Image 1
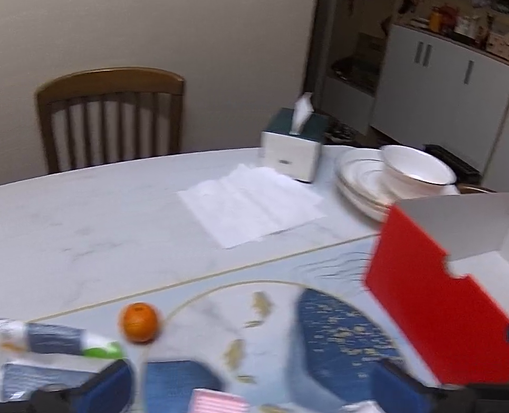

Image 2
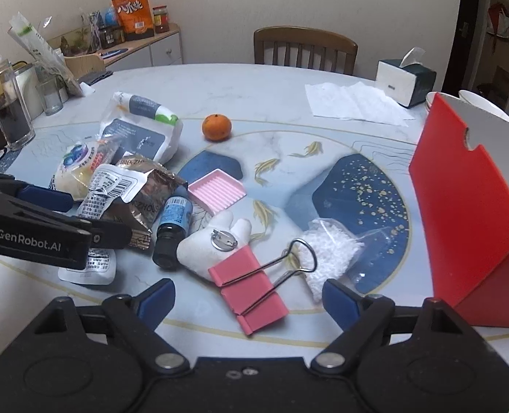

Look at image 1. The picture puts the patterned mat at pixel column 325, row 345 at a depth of 35.4 cm.
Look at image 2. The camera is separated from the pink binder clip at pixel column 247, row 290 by 16.5 cm.
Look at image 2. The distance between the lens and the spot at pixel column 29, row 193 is 16.5 cm.
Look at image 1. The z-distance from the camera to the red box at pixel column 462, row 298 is 30.0 cm.
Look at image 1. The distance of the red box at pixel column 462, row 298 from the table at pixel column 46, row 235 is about 46.8 cm.
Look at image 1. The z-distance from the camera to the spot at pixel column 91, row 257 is 42.4 cm.
